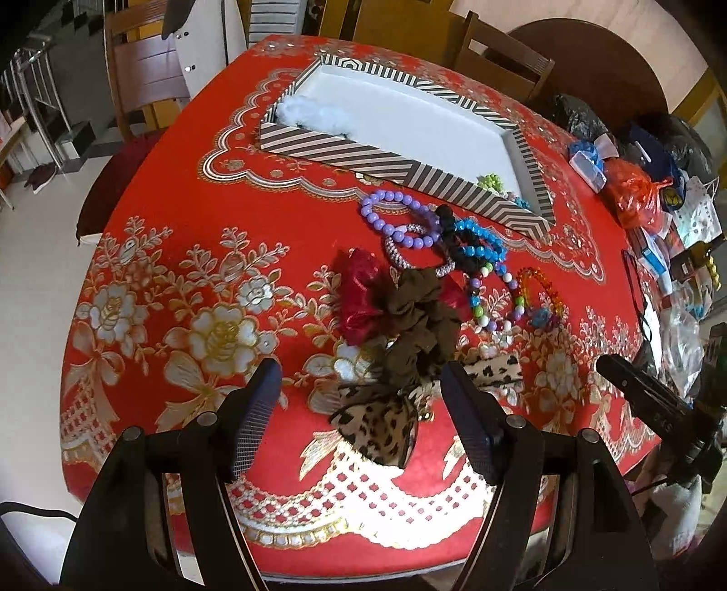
> i need the depth for the point at [201, 147]
I'd estimate 22.6 centimetres.
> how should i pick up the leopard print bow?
pinch it gently at the middle knot
> please estimate depth for the point at [546, 477]
Roughly 18.2 centimetres from the viewpoint.
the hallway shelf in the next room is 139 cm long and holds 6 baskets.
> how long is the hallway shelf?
the hallway shelf is 139 cm long.
> Which sits closer to the camera, the striped tray at [391, 159] or the point at [143, 378], in this frame?
It looks like the point at [143, 378] is nearer.
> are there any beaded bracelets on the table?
yes, there are several beaded bracelets on the table.
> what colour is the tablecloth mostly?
the tablecloth is mostly red.
